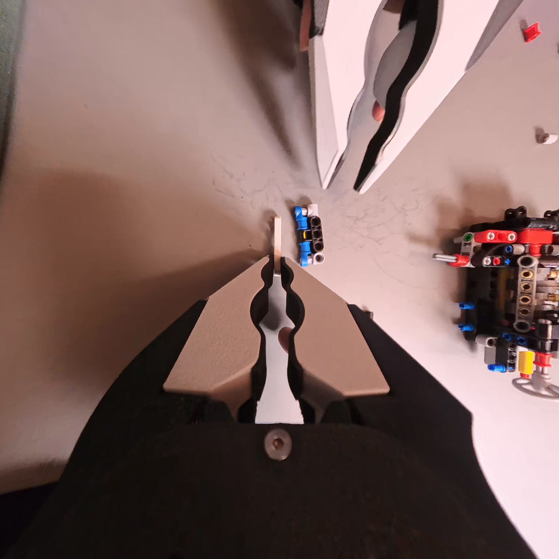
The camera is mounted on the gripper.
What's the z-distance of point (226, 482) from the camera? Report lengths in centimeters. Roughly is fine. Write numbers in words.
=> Four centimetres
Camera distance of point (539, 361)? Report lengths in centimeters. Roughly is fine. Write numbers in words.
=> Thirteen centimetres
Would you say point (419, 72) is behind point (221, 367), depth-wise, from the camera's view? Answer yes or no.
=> Yes
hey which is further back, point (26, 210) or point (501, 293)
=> Point (501, 293)
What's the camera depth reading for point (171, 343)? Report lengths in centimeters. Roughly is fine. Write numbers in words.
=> Eight centimetres
